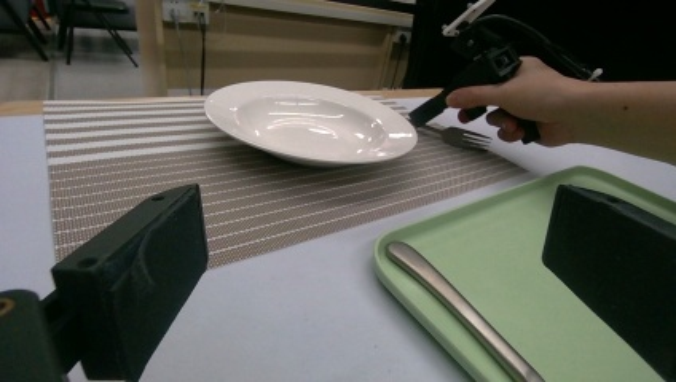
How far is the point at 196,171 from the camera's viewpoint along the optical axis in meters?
0.289

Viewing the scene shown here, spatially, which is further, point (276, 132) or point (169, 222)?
point (276, 132)

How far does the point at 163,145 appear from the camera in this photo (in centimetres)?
31.5

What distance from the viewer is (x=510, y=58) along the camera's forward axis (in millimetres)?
369

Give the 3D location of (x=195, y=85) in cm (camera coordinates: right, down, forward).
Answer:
(-62.1, -46.3, 150.1)

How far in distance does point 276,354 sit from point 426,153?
0.304 metres

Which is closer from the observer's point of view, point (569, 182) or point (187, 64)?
point (569, 182)

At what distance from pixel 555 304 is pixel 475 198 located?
5.19 inches

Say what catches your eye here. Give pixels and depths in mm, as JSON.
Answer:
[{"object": "fork", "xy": [464, 139], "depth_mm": 458}]

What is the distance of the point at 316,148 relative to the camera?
34.9 centimetres

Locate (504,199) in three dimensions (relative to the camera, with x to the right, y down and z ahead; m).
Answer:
(0.159, 0.008, 0.329)

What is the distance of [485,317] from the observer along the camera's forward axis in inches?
8.03

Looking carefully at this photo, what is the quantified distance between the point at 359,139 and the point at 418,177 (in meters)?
0.080

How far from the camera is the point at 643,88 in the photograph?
1.000ft

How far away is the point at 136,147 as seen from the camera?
30.5cm

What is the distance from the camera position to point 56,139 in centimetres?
29.4

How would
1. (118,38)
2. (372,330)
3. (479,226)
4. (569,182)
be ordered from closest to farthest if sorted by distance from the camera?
(372,330)
(479,226)
(569,182)
(118,38)

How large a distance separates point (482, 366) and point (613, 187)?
361mm
